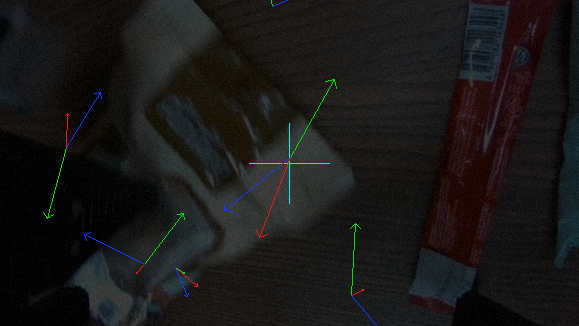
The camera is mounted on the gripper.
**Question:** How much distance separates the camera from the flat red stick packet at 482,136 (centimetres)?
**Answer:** 17 cm

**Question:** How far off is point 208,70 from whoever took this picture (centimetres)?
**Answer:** 22 cm

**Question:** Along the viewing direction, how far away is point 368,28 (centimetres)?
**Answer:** 19 cm

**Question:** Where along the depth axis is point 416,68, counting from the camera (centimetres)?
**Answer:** 19 cm

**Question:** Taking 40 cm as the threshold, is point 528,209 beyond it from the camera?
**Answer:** no

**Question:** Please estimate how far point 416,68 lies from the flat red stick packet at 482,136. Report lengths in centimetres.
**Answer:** 4 cm

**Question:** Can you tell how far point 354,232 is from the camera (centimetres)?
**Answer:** 21 cm

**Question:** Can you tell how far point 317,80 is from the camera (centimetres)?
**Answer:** 21 cm

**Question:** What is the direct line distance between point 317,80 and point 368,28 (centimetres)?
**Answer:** 4 cm

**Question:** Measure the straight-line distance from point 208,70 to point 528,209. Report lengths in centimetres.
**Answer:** 18 cm

